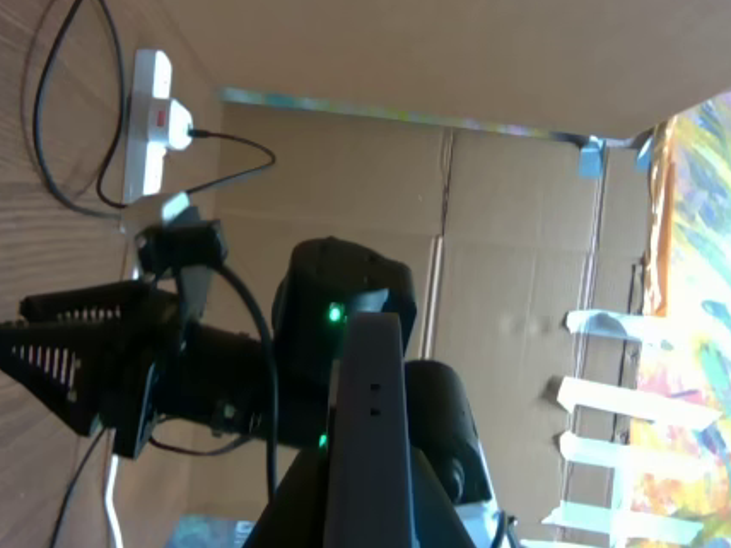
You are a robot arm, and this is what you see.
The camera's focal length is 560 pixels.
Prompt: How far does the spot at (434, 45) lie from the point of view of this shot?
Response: Roughly 72.9 centimeters from the viewpoint.

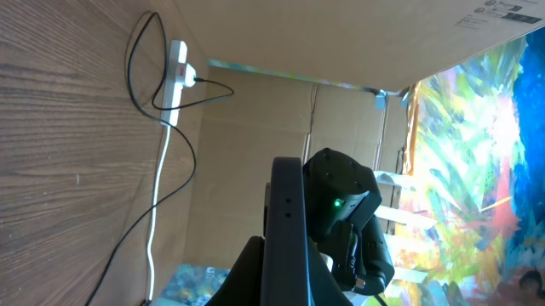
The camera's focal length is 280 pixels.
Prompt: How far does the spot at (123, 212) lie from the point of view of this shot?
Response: Roughly 52.6 centimeters from the viewpoint.

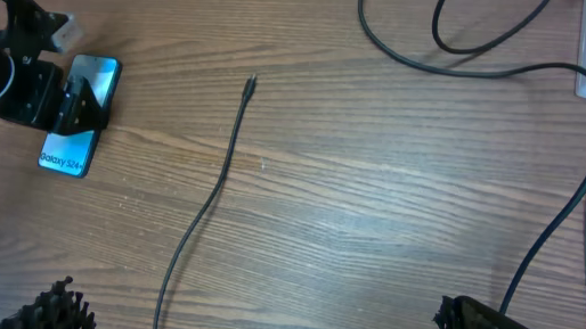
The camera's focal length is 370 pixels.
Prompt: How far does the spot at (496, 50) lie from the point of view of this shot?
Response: Roughly 37.8 centimeters from the viewpoint.

